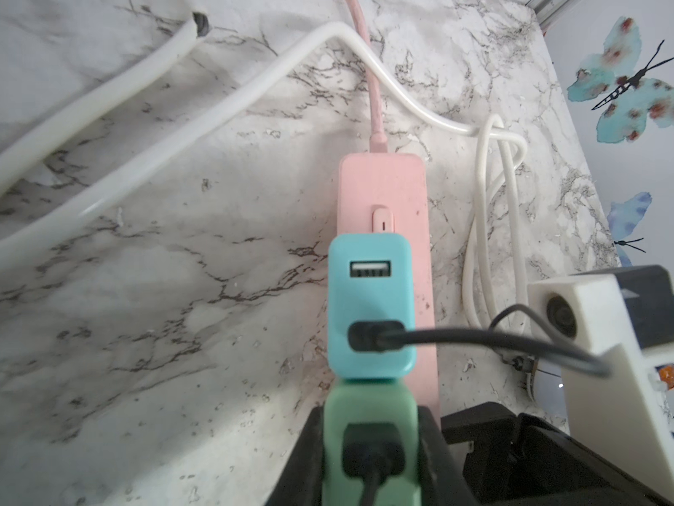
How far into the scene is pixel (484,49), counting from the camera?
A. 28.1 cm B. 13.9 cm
A. 28.1 cm

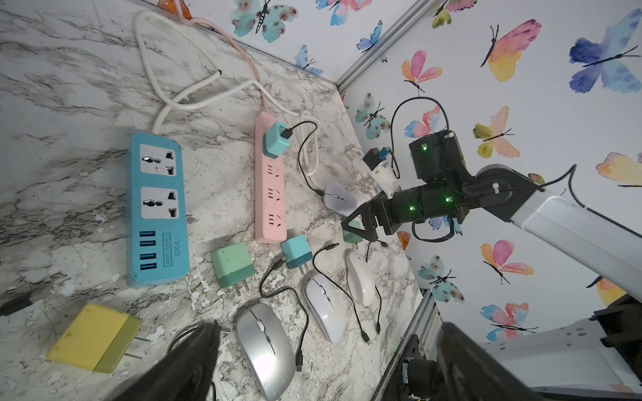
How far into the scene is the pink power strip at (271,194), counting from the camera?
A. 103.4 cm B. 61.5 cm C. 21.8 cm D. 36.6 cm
D. 36.6 cm

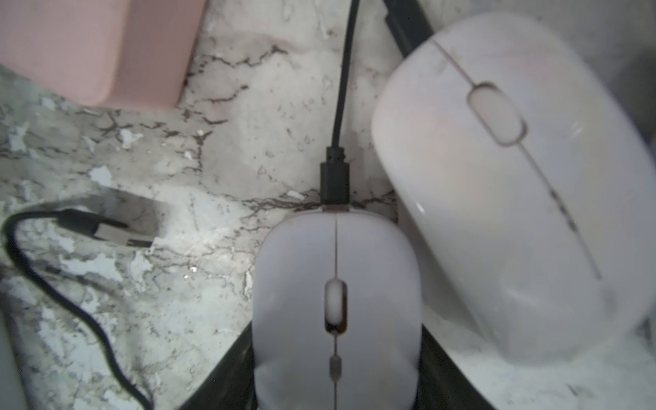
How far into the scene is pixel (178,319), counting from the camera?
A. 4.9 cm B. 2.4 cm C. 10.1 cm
C. 10.1 cm

